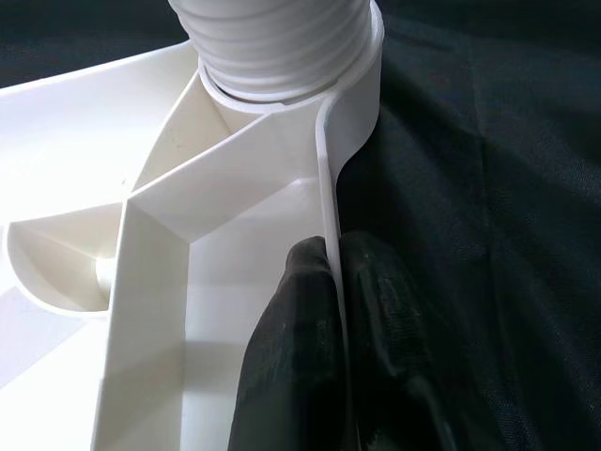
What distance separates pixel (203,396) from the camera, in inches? 5.0 in
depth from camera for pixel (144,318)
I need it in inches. 4.8 in
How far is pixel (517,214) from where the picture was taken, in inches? 5.0 in
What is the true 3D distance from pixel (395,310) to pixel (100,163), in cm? 17.0 cm
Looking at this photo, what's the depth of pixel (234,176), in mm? 139 mm
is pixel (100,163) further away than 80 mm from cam yes
